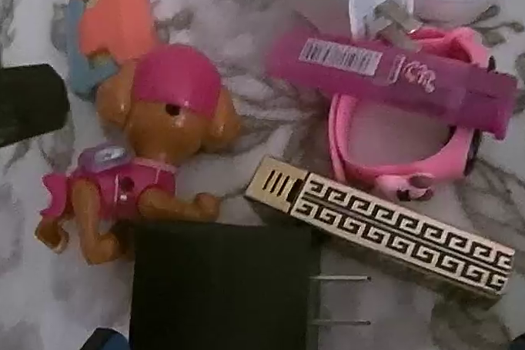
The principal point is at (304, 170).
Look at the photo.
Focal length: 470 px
### Report the vector from the camera to the pink-hatted toy dog as three numbers in m, with axes x right, y down, z forward.
(-0.055, -0.016, 0.148)

### What is the camera-relative position of the black plug adapter, in m, with the axes x right, y down, z forward?
(-0.024, 0.026, 0.121)

### What translation vector, in m, points from the camera to the gold patterned bar? Axes: x right, y down, z forward.
(0.019, 0.011, 0.130)

### Assuming the axes x right, y down, z forward, what is the location of the purple tube in m relative to the camera?
(0.023, -0.039, 0.137)

